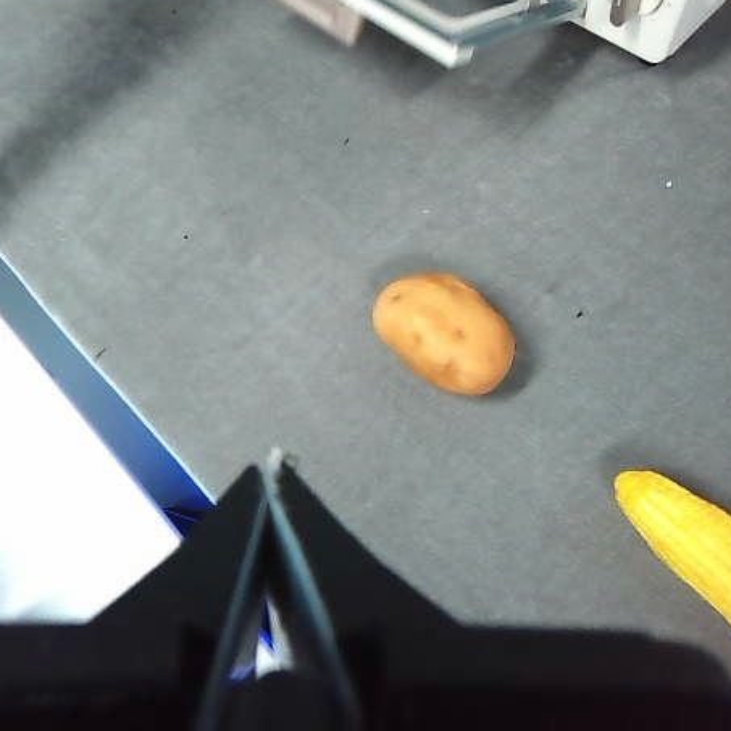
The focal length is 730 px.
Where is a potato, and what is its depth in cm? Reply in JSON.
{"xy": [431, 318], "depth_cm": 43.1}
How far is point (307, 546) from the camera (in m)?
0.10
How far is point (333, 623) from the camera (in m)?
0.08
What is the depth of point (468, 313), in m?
0.43
